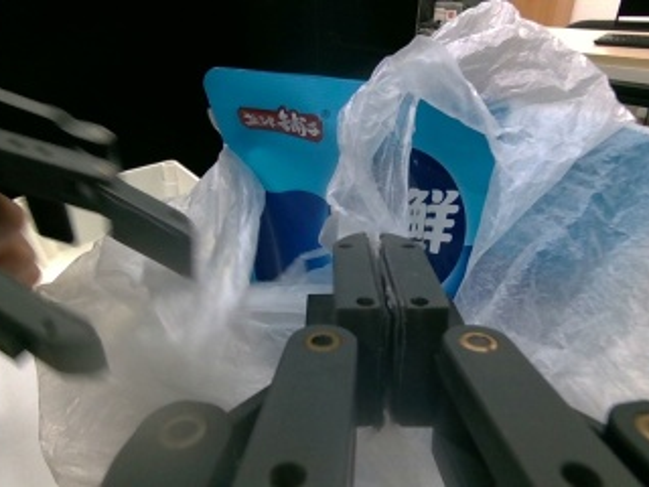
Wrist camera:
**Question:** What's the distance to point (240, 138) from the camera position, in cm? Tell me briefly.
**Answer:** Relative to the camera, point (240, 138) sits at a depth of 20.8 cm.

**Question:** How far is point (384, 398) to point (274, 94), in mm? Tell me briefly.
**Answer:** In the real scene, point (384, 398) and point (274, 94) are separated by 140 mm, point to point.

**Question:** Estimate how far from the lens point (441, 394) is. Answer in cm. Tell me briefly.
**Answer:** In this image, the depth of point (441, 394) is roughly 7.7 cm.

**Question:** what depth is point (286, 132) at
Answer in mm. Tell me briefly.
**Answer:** The camera is separated from point (286, 132) by 193 mm.

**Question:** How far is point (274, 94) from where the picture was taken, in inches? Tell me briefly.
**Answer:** From where the picture was taken, point (274, 94) is about 7.3 in away.

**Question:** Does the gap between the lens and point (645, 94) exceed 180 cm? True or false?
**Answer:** false

